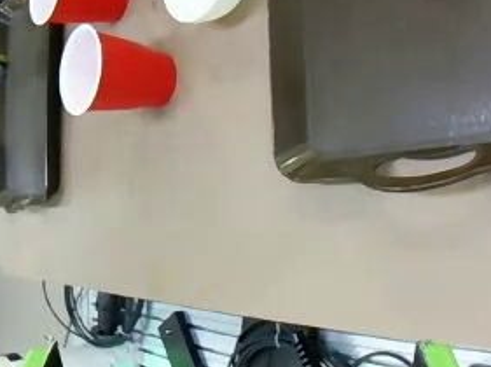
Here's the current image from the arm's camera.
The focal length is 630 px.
longest extent of the cup at 107,74:
132 millimeters.
